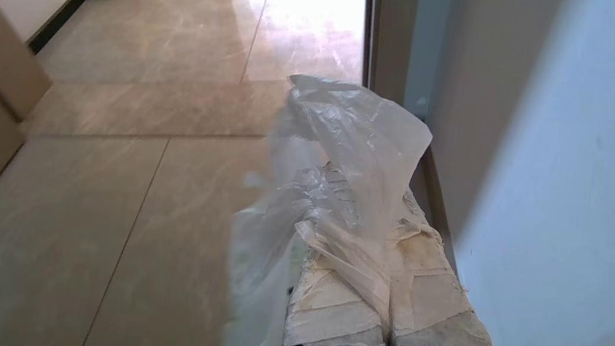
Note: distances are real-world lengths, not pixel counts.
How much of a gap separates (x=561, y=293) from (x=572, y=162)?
0.133m

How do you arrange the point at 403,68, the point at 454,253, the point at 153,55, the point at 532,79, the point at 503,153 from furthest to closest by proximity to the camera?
the point at 153,55, the point at 403,68, the point at 454,253, the point at 503,153, the point at 532,79

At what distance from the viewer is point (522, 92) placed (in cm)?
46.0

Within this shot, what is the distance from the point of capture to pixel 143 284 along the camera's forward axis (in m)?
0.796

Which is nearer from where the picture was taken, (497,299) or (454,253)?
(497,299)

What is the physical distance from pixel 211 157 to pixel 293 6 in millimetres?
842

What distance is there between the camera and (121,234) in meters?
0.884

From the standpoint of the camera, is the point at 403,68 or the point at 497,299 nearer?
the point at 497,299

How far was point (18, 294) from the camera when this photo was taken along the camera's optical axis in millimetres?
803

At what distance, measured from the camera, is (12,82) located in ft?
3.704

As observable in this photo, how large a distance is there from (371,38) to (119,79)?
2.863ft

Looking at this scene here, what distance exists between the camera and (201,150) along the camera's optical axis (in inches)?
41.08

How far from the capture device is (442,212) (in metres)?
0.792

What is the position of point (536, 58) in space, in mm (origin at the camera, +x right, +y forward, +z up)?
(259, 424, 130)

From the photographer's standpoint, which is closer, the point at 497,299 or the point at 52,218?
the point at 497,299

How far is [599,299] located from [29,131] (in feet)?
4.429

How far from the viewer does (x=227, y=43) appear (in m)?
1.397

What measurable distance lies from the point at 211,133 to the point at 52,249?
1.515 feet

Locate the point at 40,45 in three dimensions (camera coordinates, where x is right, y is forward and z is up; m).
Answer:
(-0.956, 1.441, 0.457)

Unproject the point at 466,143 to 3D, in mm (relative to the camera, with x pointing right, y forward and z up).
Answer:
(281, 666, 52)

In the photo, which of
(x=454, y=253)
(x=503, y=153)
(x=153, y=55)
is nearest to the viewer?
(x=503, y=153)

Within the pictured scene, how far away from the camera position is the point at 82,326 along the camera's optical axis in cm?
74.8

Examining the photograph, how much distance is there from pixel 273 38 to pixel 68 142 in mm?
732
